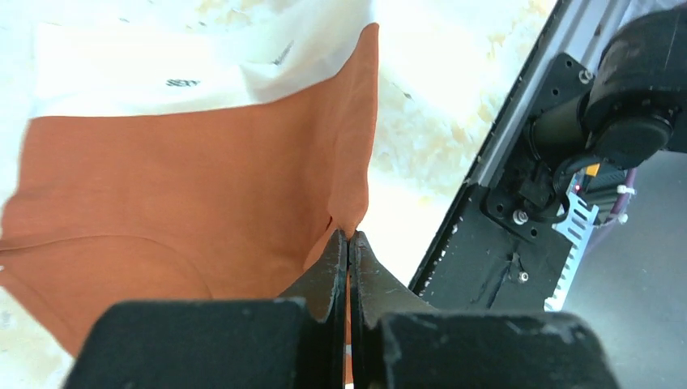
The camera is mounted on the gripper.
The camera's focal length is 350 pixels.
closest to cam between point 148,138 and point 637,357?
Answer:
point 148,138
Distance of point 573,147 from the lens (metres)? Leave out the unit.
Answer:
0.288
Give the depth of point 4,235 relative to the camera. (in metres) Leave out the unit.
Answer:
0.229
How far away does point 655,100 sit from the point where this was shot (metres)? Leave out the unit.
Answer:
0.210
How far into the scene is point 574,237, counting from the camera (metres)? Leave out the unit.
Answer:
0.337
